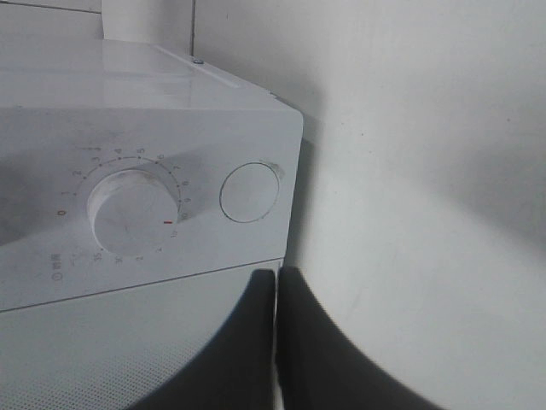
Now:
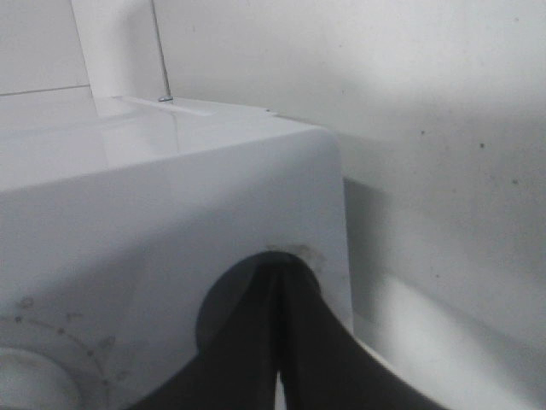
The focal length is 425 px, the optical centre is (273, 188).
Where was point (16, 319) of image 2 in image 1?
[155, 162]
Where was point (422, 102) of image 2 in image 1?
[345, 110]
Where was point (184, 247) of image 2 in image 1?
[225, 151]
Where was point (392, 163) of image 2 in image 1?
[327, 136]
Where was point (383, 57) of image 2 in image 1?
[334, 83]
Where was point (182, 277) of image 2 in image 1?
[221, 164]
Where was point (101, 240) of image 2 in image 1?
[194, 138]
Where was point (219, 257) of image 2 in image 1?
[238, 159]
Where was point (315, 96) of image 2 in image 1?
[298, 90]
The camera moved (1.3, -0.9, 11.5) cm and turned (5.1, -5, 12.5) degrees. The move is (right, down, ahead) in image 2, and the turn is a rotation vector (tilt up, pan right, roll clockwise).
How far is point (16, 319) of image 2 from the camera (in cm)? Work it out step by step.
Same point in image 1: (155, 162)
Lens distortion: small
Without the rotation = (155, 162) rotated by (-5.1, 5, -12.5) degrees = (195, 221)
Disparity in x = 195 - 16 = 179 px
Pixels from centre = 195 - 273 = -78 px
Depth = (focal length * move right - pixels from centre * move ahead) / disparity = (425 * 1.3 - (-78) * 11.5) / 179 = (552.5 - (-897)) / 179 = 1449.5 / 179 = 8.1 cm
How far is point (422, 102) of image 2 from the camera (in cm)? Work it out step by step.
Same point in image 1: (345, 110)
Lens distortion: small
Without the rotation = (345, 110) rotated by (-5.1, 5, -12.5) degrees = (368, 130)
Disparity in x = 368 - 422 = -54 px
Pixels from centre = 368 - 273 = 95 px
Depth = (focal length * move right - pixels from centre * move ahead) / disparity = (425 * 1.3 - 95 * 11.5) / (-54) = (552.5 - 1092.5) / (-54) = -540 / (-54) = 10.0 cm
